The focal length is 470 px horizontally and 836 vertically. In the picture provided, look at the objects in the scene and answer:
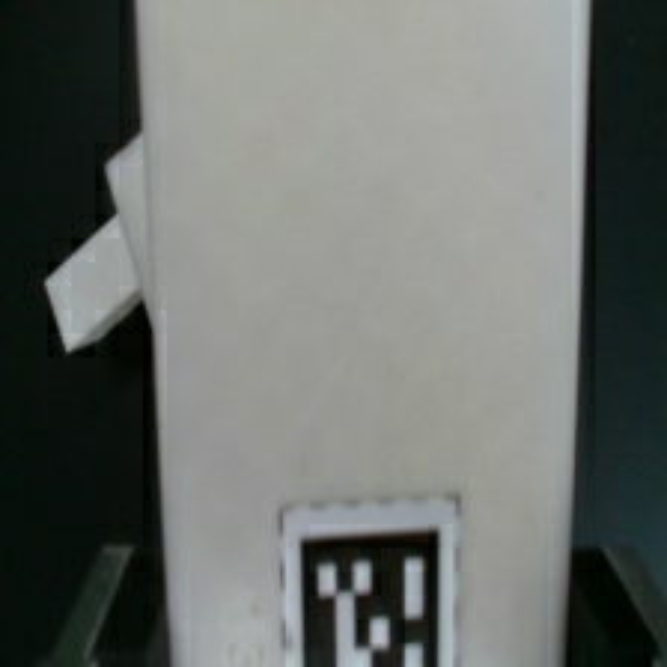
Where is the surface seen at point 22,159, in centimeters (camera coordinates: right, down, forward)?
(-15.7, -4.7, 23.4)

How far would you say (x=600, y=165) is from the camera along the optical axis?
234mm

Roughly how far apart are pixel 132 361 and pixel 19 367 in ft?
0.190

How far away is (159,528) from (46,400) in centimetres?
6.8

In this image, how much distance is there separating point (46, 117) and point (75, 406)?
8.2 centimetres

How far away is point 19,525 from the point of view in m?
0.244

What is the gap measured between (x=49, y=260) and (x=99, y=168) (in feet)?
0.122

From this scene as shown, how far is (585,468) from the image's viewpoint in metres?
0.242

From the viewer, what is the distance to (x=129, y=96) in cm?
23.2

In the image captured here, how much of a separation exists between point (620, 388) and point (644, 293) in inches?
1.15

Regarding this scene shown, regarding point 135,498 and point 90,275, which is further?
point 135,498

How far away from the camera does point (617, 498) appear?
0.243 m

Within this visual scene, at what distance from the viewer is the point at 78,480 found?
0.796ft

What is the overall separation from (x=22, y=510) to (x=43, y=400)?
35 mm

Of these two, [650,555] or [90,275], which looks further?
[650,555]

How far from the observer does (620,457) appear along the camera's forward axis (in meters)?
0.242

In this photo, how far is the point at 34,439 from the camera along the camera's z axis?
242 millimetres

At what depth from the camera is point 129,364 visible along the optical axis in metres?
0.239

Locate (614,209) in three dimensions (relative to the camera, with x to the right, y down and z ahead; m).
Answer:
(0.138, -0.033, 0.235)

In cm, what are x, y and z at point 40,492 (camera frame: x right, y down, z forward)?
(-15.4, 4.8, 24.3)
